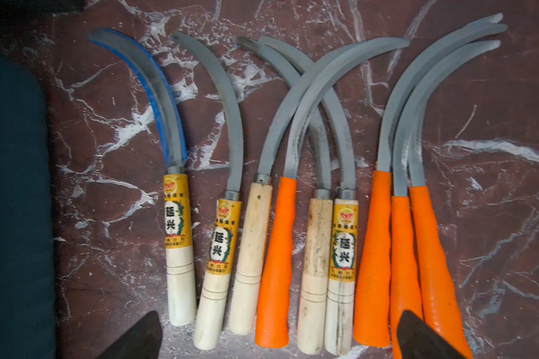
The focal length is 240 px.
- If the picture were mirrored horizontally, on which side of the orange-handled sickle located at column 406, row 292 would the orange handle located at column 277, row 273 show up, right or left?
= right
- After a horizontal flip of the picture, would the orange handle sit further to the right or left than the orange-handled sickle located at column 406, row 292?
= right
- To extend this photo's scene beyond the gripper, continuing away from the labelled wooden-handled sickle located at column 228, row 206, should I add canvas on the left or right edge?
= right
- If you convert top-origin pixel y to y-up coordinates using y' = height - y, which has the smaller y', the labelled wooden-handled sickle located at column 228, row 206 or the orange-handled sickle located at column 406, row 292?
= the orange-handled sickle
